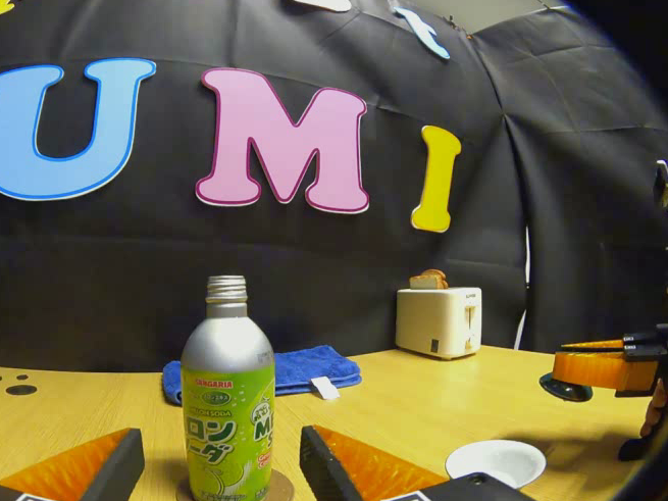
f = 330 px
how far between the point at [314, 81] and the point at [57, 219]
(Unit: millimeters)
Approximately 535 millimeters.
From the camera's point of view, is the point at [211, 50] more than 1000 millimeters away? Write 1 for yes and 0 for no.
0
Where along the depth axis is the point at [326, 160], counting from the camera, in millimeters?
Approximately 573 millimeters.
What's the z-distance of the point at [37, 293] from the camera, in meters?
Approximately 0.331 meters.
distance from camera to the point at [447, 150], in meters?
Approximately 0.780 meters.
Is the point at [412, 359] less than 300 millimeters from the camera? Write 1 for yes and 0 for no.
0
